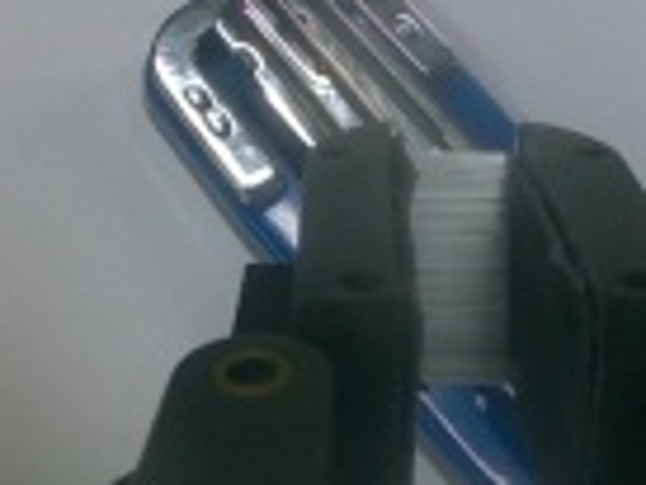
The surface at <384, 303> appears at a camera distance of 3in.
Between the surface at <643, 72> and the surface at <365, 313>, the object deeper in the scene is the surface at <643, 72>.
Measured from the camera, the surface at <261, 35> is 8in away.
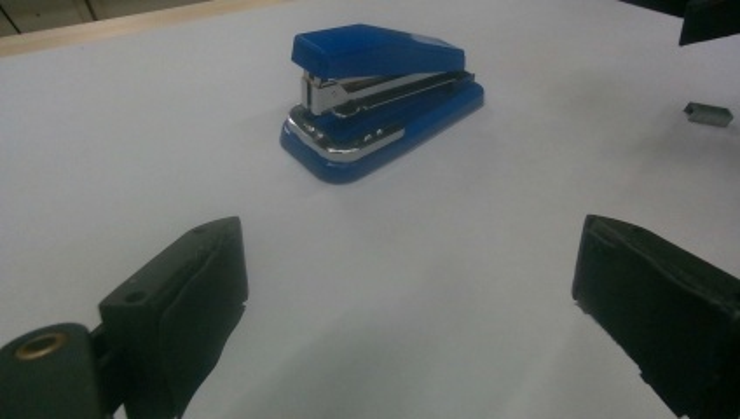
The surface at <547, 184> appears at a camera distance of 8in.
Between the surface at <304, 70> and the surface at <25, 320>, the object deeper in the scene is the surface at <304, 70>.
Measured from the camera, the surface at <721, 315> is 2in away.
